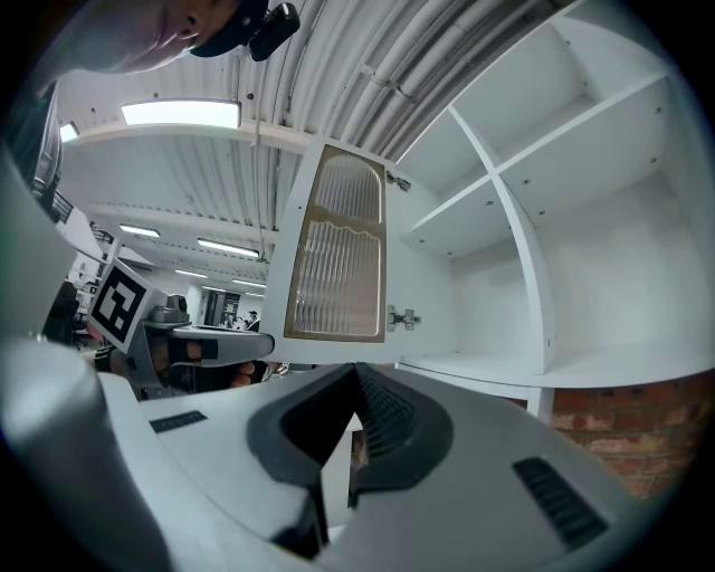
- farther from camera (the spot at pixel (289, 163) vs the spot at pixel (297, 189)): the spot at pixel (289, 163)
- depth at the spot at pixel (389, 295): 389 millimetres
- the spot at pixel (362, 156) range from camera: 478 millimetres
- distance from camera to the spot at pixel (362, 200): 432 millimetres
